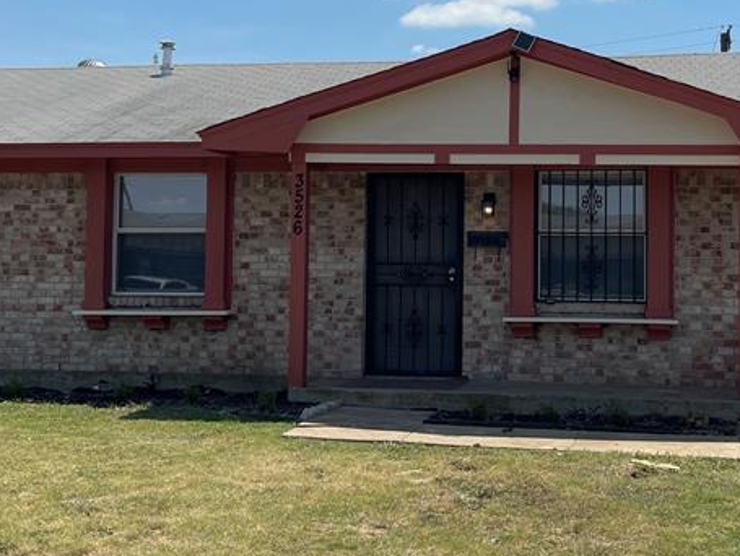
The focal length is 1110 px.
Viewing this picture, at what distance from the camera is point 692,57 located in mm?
14602

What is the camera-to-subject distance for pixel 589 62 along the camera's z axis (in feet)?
32.8

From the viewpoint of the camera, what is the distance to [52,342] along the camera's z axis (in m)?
12.5

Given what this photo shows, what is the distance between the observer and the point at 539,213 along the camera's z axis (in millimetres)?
11250

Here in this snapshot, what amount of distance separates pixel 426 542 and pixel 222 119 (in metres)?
7.51

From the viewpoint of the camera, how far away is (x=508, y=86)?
410 inches

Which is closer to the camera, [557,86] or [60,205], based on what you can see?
[557,86]

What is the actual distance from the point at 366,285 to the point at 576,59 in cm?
329

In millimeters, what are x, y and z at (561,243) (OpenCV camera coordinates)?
(1960, -359, 11242)

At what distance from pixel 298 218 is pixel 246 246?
1.29 m

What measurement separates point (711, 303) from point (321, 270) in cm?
399

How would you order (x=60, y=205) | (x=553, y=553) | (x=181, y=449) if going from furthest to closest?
(x=60, y=205), (x=181, y=449), (x=553, y=553)

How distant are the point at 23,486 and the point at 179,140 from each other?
4.98 meters

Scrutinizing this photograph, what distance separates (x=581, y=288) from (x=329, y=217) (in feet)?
8.95

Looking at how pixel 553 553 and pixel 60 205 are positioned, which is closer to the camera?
pixel 553 553

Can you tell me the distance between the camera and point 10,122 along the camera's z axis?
1296cm

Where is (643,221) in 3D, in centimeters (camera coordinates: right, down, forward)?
(274, -56, 1101)

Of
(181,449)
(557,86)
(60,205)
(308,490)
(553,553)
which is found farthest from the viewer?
(60,205)

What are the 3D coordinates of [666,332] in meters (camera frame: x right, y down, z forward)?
(2.92, 0.53, 10.89)

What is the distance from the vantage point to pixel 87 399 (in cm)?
1174

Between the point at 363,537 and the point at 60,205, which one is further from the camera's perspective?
the point at 60,205

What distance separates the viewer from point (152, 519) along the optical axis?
21.8ft

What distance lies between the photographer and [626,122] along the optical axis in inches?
401
